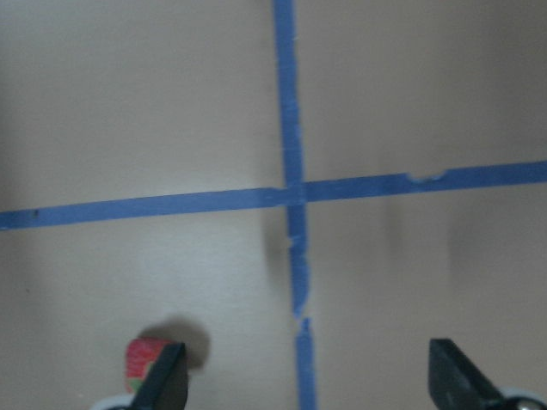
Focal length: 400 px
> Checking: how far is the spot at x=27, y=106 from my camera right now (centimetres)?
Depth: 21.3 centimetres.
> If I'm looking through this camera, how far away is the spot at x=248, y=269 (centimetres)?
Depth: 21.8 centimetres.
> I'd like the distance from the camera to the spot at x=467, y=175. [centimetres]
Depth: 20.1 centimetres.
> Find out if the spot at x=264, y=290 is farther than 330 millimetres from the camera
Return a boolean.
false
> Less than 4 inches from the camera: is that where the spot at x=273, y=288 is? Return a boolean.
false
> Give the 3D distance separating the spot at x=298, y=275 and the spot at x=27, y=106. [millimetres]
They're about 171 millimetres apart.
